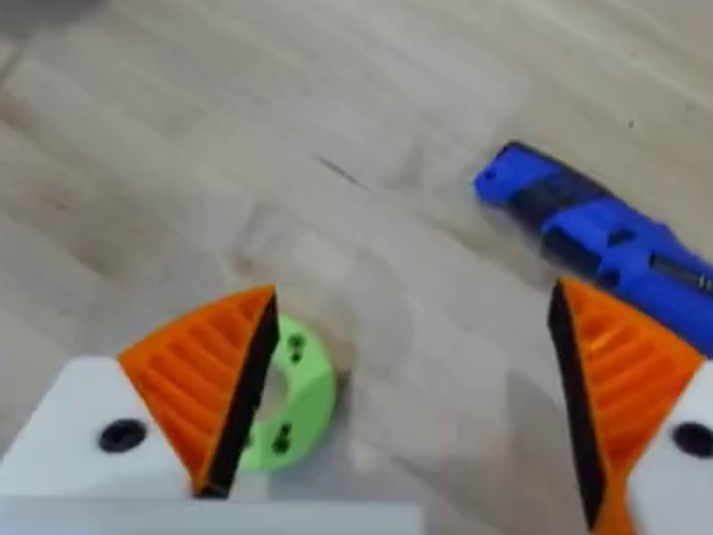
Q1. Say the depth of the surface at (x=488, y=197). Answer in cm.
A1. 39.3 cm

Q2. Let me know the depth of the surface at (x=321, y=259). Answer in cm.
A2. 39.6 cm

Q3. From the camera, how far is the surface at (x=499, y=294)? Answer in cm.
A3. 39.1 cm

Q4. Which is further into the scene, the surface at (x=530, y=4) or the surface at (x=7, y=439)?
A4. The surface at (x=530, y=4)

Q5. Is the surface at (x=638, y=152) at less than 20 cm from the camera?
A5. No

